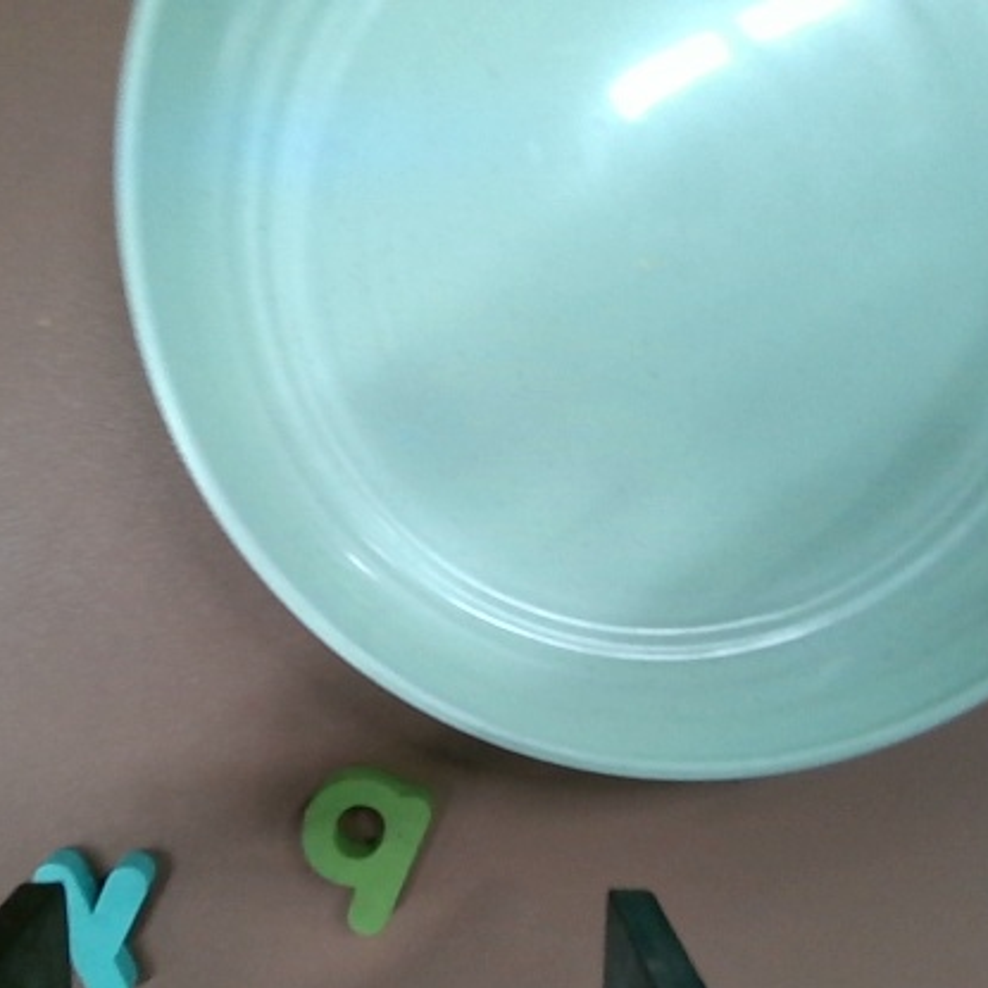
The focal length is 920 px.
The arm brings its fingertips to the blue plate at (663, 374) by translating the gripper 6.0 cm to the right, 9.6 cm up and 2.4 cm forward.
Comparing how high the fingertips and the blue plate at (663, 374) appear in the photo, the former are lower.
